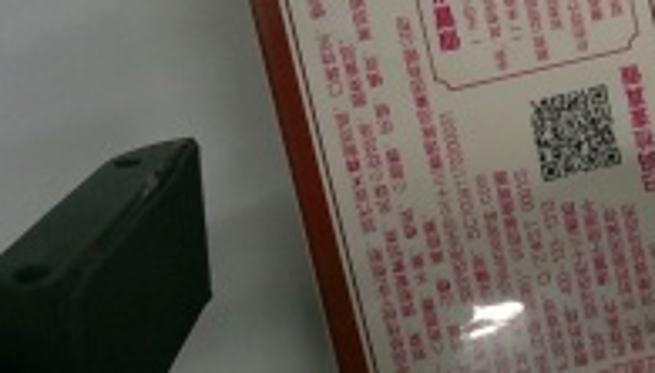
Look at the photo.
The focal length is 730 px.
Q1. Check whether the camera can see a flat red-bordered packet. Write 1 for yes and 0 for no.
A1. 1

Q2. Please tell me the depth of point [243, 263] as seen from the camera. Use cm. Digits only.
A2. 13.1

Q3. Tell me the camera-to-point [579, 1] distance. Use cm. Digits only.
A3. 9.8

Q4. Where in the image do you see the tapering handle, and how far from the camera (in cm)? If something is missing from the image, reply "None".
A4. None

